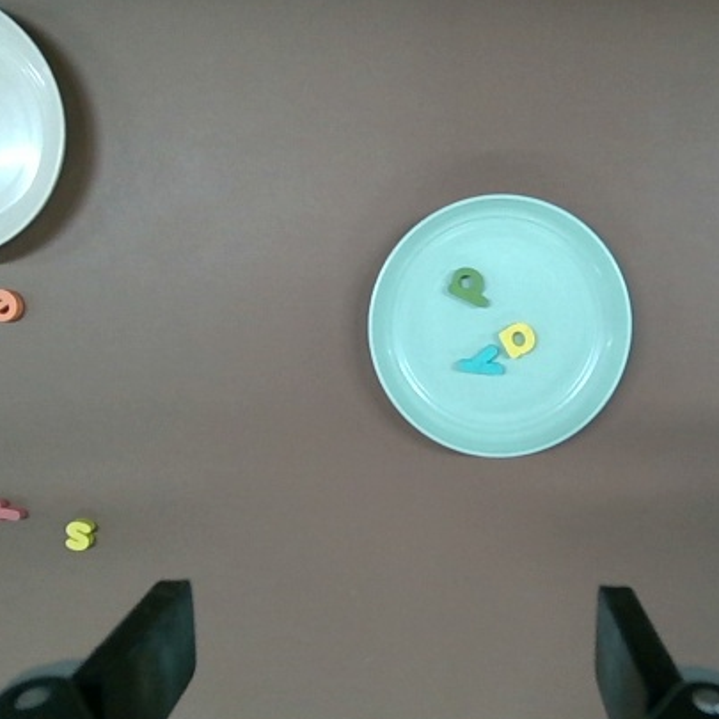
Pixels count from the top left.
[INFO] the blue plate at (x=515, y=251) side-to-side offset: 0.068m right
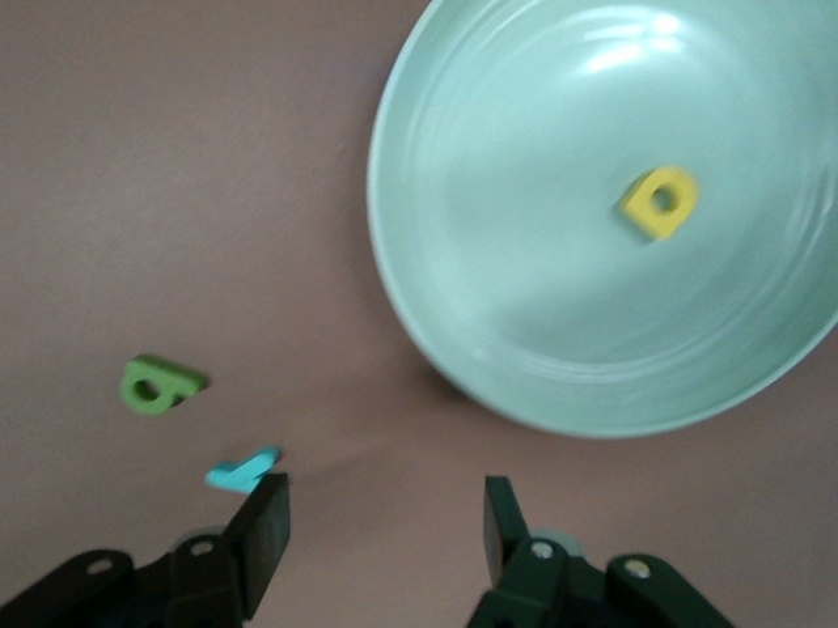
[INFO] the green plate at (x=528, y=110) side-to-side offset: 0.053m right
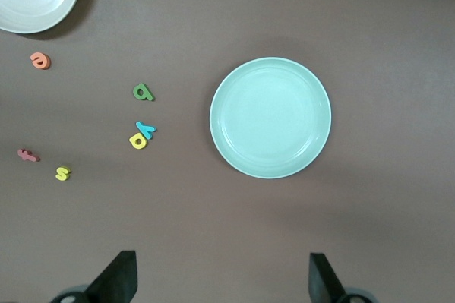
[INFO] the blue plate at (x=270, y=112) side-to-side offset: 0.058m right
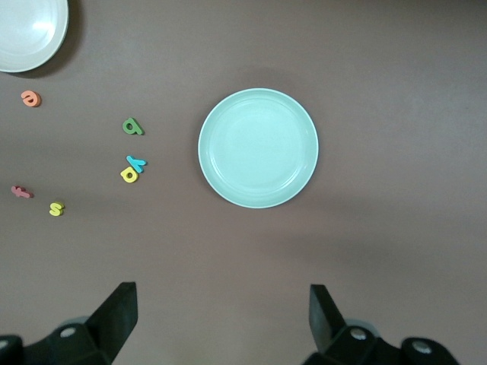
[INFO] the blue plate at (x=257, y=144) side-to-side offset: 0.035m right
